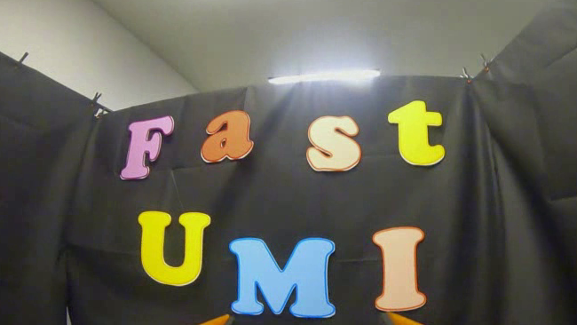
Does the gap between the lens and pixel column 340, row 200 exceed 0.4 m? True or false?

true

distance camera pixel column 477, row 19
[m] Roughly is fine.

around 1.74 m

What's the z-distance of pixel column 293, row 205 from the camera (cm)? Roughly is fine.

around 90 cm

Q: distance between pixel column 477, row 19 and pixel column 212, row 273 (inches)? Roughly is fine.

around 110 in

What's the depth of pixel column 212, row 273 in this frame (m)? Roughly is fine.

around 0.87 m

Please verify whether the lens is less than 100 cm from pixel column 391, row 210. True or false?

true

